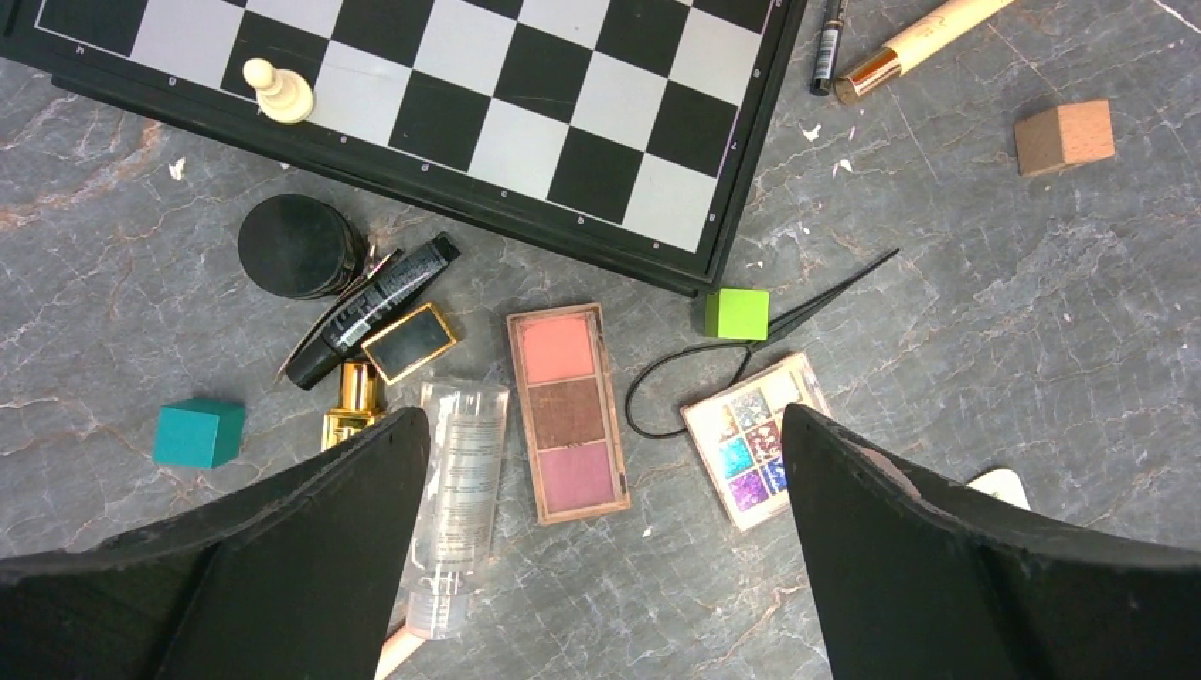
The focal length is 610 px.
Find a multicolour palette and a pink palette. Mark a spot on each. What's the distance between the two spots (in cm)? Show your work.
Multicolour palette: pixel (751, 441), depth ≈ 31.8 cm
Pink palette: pixel (567, 411), depth ≈ 30.6 cm
Gap across the image ≈ 9.6 cm
Depth gap = 31.8 - 30.6 = 1.2 cm
Total distance = √(gap across the image² + depth gap²) = √(9.6² + 1.2²) = 9.7 cm
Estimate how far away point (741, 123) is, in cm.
28.1
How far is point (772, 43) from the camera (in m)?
0.283
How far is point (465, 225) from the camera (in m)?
0.303
